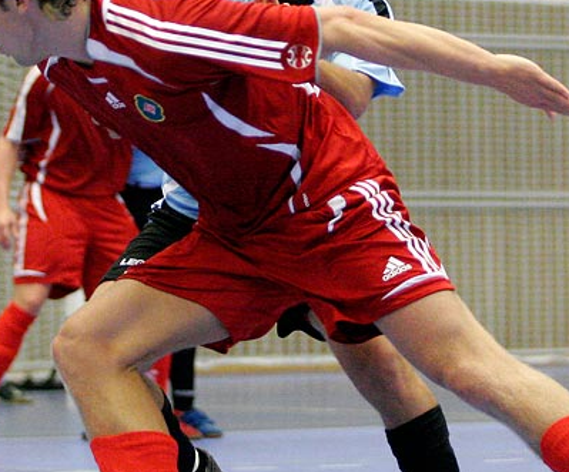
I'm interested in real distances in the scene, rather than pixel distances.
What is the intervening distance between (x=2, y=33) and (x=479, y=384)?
3.91 feet

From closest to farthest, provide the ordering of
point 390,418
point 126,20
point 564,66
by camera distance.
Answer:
point 126,20
point 390,418
point 564,66

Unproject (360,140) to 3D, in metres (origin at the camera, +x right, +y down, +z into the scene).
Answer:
(0.17, -0.21, 7.27)

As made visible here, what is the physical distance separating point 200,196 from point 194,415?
28.0ft

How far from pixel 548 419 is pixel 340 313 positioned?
0.51 m

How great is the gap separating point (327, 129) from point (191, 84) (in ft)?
2.43

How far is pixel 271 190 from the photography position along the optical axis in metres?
6.94

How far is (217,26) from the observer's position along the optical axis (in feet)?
20.8

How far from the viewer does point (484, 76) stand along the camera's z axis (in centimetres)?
629

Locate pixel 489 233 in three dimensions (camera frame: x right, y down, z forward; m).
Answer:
(2.04, -0.03, 32.61)

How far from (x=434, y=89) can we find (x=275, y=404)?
12.3 m

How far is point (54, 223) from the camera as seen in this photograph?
15825mm

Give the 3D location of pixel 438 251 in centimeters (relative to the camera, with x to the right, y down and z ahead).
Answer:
(146, 15, 3129)

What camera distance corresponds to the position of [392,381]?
7.53 metres

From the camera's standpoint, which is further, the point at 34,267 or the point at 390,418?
the point at 34,267

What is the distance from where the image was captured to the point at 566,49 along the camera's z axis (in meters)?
32.0

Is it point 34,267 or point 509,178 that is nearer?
point 34,267

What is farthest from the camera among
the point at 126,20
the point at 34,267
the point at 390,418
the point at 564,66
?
the point at 564,66

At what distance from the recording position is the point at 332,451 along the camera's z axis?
1445 cm

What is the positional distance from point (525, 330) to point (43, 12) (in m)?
25.9

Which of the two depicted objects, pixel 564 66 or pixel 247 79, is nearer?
pixel 247 79

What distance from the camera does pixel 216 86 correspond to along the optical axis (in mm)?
6548

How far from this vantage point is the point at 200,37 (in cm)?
632
